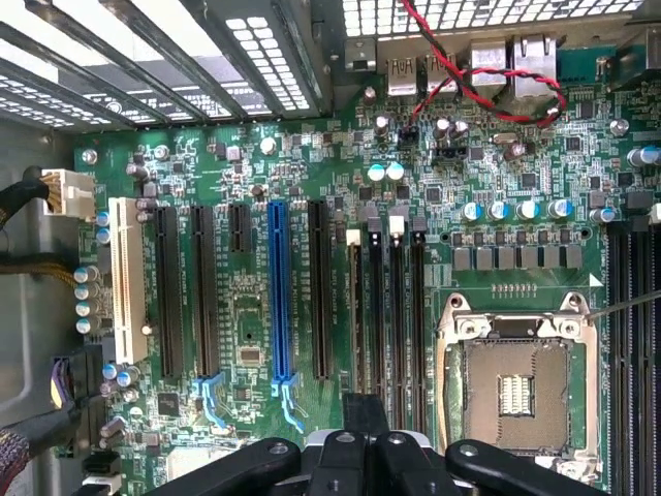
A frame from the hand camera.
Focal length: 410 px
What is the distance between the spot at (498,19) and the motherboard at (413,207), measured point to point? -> 3.4 inches
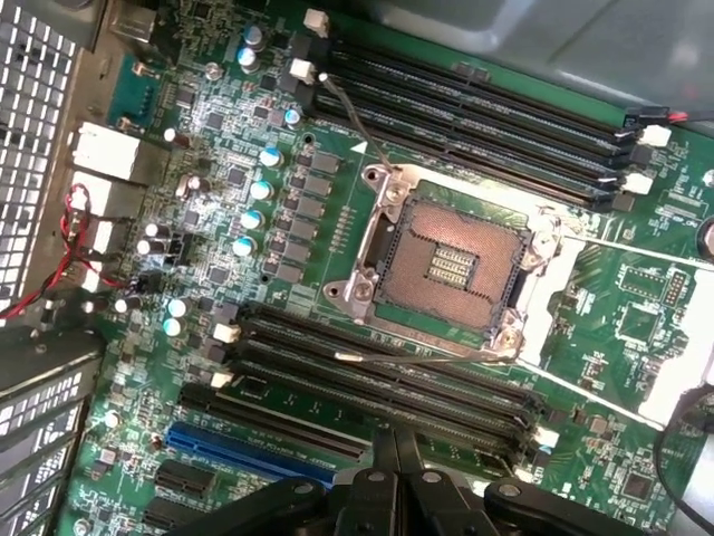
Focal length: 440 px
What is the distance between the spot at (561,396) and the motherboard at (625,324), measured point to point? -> 1.8 inches
